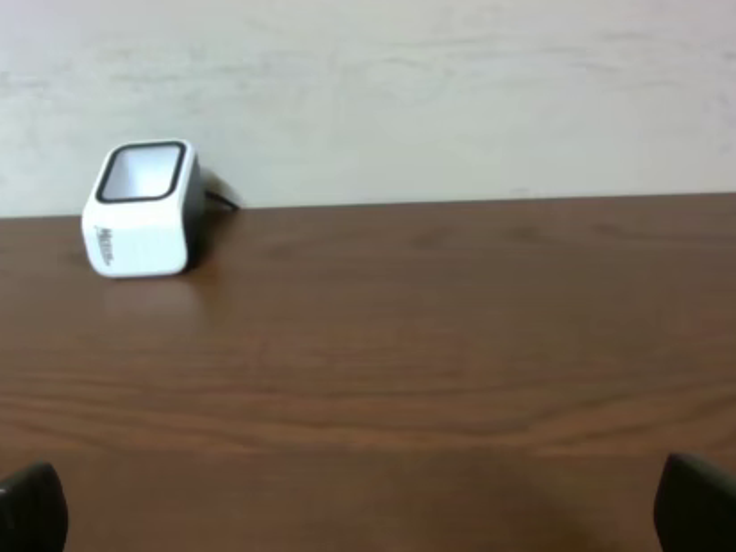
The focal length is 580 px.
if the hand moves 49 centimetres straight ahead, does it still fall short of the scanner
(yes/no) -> no
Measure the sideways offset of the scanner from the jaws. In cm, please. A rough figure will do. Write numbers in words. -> seventeen centimetres left
